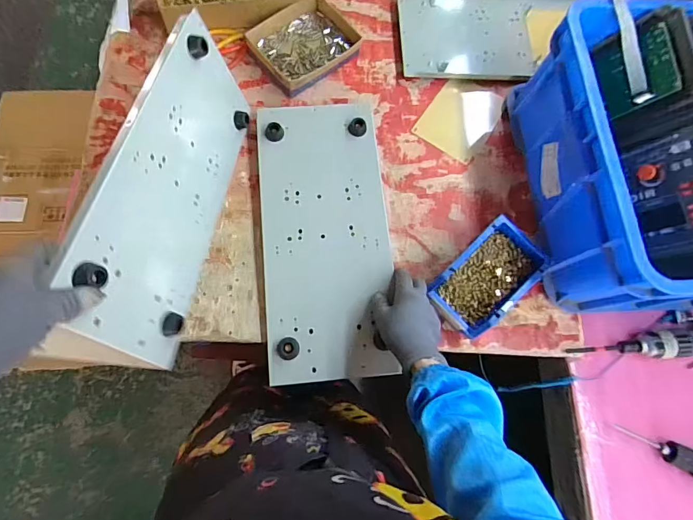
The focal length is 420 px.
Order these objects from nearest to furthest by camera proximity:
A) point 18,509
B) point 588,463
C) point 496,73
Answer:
point 588,463, point 496,73, point 18,509

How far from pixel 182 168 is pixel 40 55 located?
1725 millimetres

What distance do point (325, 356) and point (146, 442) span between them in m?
1.003

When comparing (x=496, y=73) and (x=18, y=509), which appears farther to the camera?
(x=18, y=509)

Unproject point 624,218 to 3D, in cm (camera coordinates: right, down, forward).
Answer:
(32.9, -5.1, 51.3)

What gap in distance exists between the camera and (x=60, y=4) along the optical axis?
5.537 ft

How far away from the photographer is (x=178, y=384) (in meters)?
1.349

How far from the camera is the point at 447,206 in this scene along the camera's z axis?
0.712 metres

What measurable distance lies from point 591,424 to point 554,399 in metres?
0.060

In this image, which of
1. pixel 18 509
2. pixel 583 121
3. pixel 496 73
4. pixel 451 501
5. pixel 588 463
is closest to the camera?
pixel 451 501

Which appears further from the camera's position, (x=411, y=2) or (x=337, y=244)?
(x=411, y=2)

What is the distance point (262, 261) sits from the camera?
0.641 meters

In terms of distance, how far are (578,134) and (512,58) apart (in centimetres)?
28.0

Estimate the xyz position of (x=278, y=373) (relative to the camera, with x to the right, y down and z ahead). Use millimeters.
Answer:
(-99, 161, 605)

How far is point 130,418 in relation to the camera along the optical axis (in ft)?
4.292

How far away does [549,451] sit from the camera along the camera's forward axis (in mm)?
725

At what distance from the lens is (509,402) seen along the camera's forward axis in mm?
797

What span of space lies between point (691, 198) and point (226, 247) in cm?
62.6

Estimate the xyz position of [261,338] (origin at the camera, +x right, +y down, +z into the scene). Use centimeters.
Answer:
(-13.0, 11.7, 63.6)

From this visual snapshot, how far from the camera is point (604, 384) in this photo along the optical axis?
2.202ft

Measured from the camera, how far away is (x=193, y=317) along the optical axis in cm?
62.8

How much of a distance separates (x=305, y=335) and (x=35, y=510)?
3.948 feet

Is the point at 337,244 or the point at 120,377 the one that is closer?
the point at 337,244
